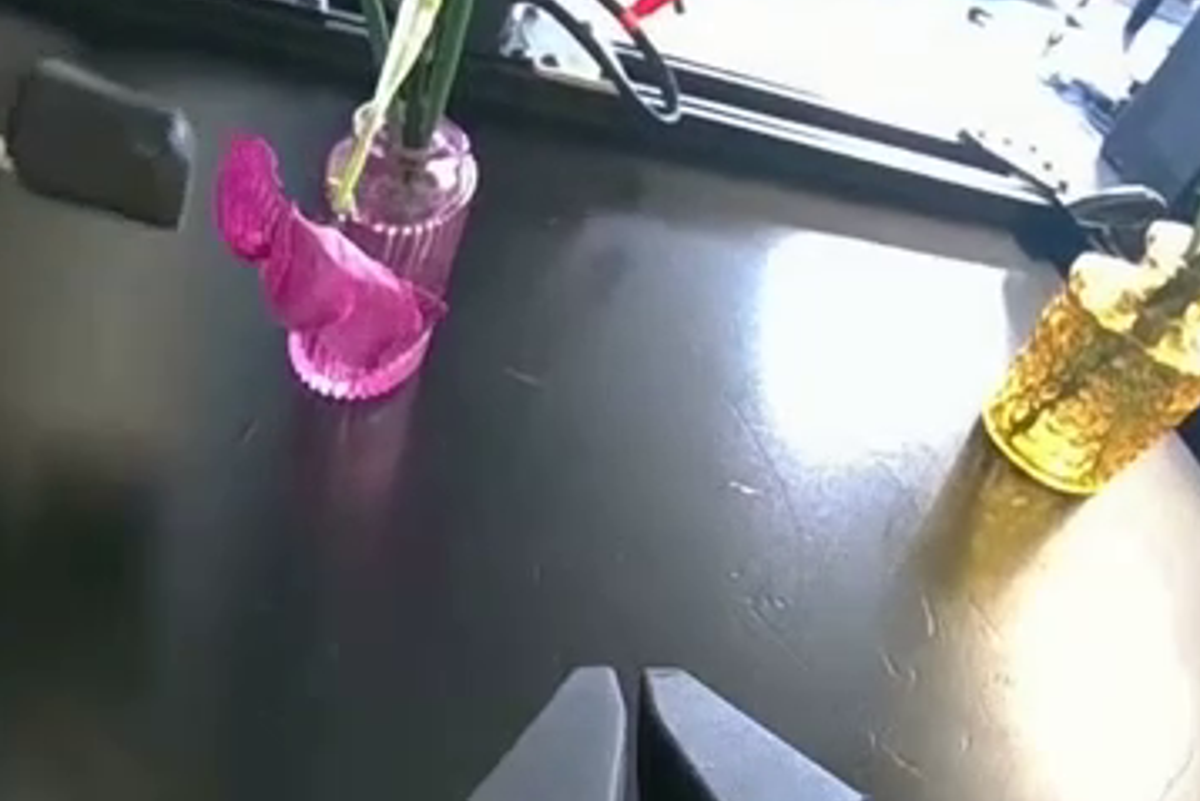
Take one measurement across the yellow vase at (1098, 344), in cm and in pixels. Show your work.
True size ≈ 6.6 cm
Edges: (1048, 308), (1189, 410)
Apparent size = √((1189 − 1048)² + (410 − 308)²) = 174 px
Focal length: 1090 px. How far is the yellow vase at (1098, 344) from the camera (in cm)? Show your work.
Distance from the camera = focal length × true size / apparent size = 1090 × 6.6 / 174 = 41.3 cm
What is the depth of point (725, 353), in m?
0.45
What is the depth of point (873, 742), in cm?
32.8
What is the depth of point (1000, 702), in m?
0.36
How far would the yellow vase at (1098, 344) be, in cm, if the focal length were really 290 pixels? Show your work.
Distance from the camera = focal length × true size / apparent size = 290 × 6.6 / 174 = 11.0 cm
